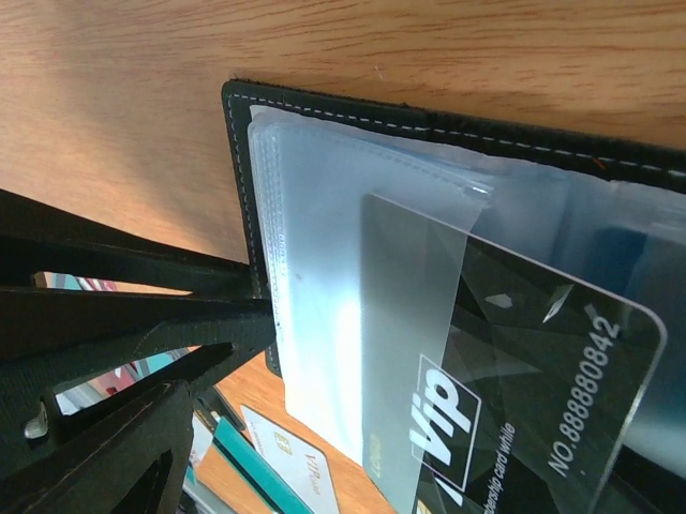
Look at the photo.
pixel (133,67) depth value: 0.129 metres
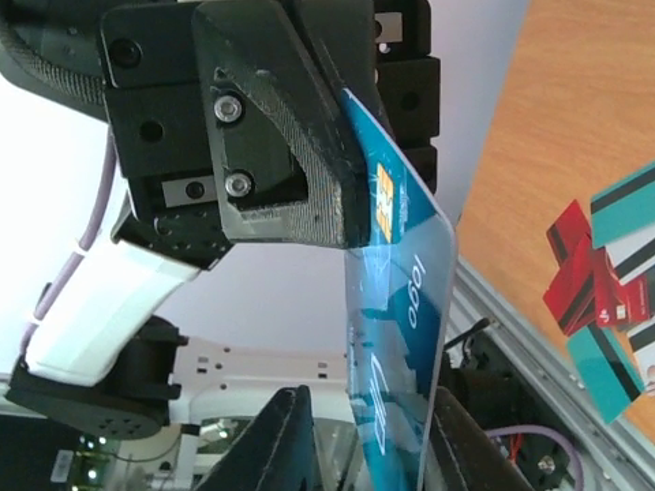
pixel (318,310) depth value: 0.849 metres
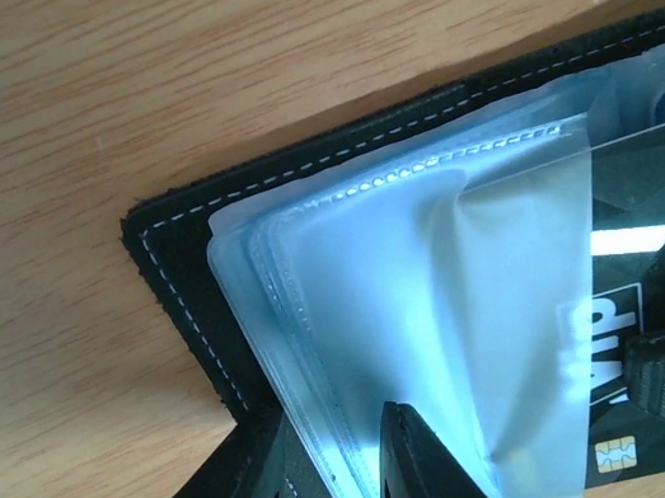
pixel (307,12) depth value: 0.070 metres
